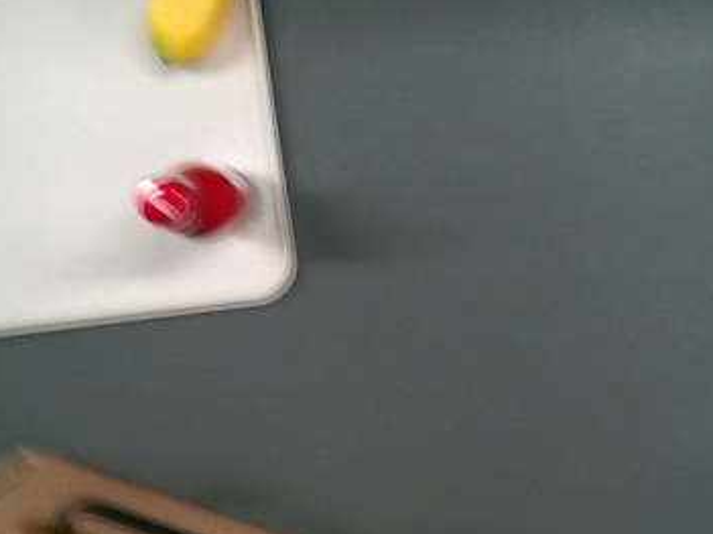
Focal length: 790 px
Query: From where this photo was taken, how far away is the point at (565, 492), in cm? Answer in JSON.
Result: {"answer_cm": 64.5}
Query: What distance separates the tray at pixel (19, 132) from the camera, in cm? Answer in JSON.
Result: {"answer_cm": 64.2}
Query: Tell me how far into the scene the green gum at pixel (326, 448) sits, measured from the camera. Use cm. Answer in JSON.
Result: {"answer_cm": null}
